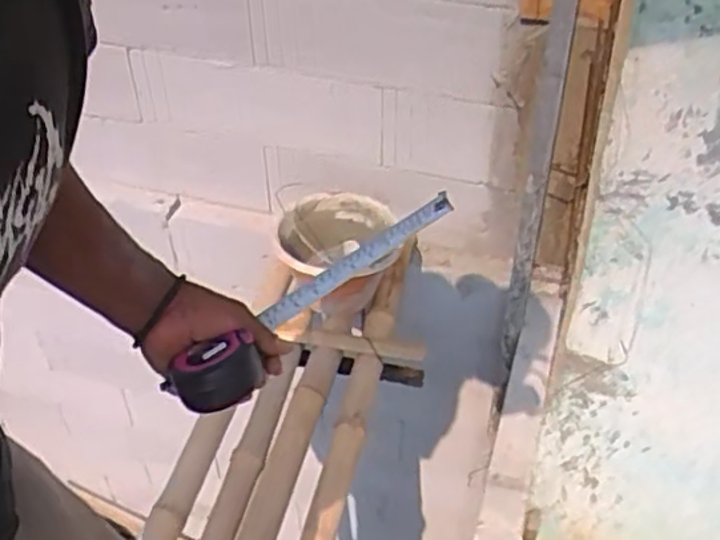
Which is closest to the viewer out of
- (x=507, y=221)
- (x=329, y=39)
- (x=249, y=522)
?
(x=249, y=522)

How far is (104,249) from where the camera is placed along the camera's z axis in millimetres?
571

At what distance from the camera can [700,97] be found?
1509mm

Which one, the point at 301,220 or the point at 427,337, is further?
the point at 427,337

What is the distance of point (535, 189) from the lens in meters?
1.41

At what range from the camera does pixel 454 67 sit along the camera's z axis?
5.163ft

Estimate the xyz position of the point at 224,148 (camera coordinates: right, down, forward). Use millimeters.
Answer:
(-335, -300, 1903)

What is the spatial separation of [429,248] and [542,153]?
57.3cm

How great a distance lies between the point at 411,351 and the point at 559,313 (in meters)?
0.43

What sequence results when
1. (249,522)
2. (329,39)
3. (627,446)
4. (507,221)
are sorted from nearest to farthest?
(249,522), (329,39), (507,221), (627,446)

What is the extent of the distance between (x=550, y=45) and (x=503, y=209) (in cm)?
60.4

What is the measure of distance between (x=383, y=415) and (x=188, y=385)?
1.64 meters

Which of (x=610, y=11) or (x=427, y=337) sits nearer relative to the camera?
(x=610, y=11)

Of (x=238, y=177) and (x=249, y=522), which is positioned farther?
(x=238, y=177)

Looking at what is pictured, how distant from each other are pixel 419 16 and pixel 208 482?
3.179ft

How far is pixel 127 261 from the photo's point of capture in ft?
1.90

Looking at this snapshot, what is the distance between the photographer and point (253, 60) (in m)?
1.71

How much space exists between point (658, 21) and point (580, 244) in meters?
0.48

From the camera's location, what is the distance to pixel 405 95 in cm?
165.1

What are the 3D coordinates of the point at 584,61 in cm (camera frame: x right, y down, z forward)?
(41.6, -38.6, 142.8)

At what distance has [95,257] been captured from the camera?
571 millimetres

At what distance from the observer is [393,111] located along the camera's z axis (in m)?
1.68

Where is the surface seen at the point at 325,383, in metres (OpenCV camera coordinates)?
(-0.069, 0.226, 1.535)
